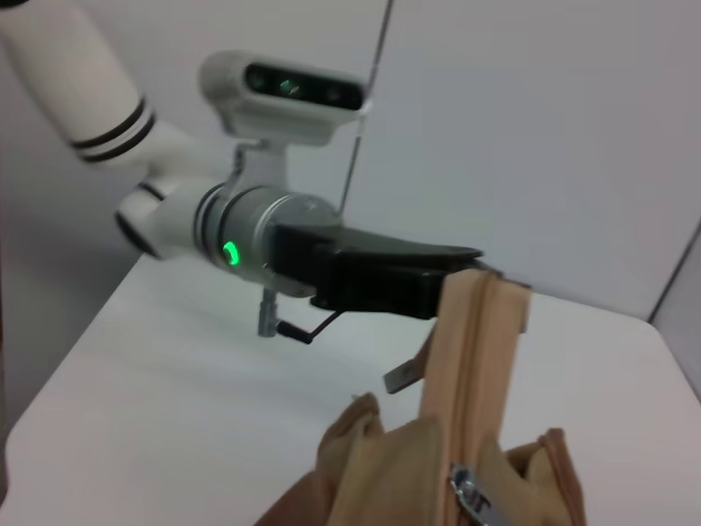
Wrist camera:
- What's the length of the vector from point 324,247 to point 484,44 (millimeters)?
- 478 mm.
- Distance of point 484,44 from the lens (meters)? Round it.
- 0.70 m.
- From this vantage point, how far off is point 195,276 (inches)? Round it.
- 26 in.
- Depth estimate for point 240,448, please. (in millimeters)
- 497 mm.
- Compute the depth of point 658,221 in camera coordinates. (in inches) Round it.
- 31 in.
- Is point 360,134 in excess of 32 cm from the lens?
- Yes.
